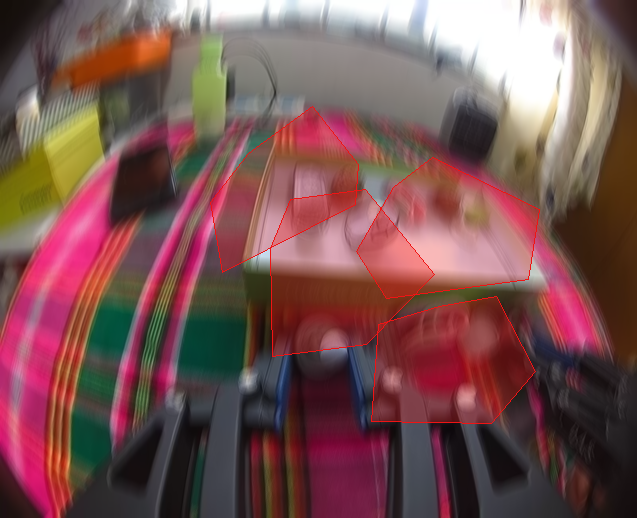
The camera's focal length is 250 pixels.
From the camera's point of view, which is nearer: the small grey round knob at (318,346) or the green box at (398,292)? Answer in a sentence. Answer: The small grey round knob is in front.
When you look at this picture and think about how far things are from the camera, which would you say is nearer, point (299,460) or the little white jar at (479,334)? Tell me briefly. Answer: Point (299,460), by the look of it.
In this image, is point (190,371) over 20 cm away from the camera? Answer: No.
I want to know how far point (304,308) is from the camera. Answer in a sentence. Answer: That's 13.7 cm.
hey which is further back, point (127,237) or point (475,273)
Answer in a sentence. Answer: The farther one is point (475,273).
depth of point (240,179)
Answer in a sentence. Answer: The camera is 21.9 cm from point (240,179).
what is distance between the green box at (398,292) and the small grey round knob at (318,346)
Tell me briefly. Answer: Looks like 5.3 cm.
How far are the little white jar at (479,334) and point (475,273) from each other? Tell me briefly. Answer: ~7.8 cm
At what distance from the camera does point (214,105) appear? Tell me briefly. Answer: 25.1 cm or so.
